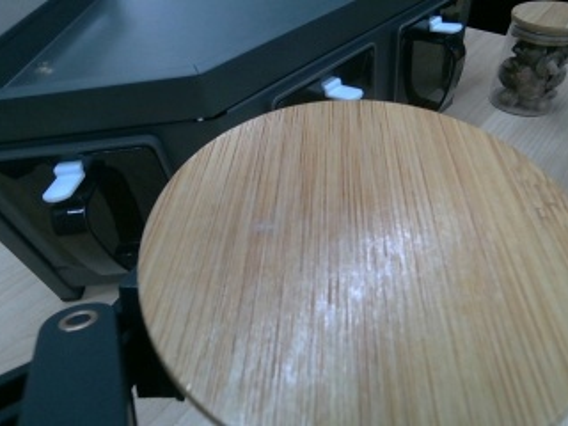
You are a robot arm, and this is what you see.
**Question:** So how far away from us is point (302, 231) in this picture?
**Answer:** 75 mm

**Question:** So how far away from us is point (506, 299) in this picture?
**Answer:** 61 mm

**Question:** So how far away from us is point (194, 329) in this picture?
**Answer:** 63 mm

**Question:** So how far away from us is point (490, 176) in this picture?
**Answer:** 81 mm

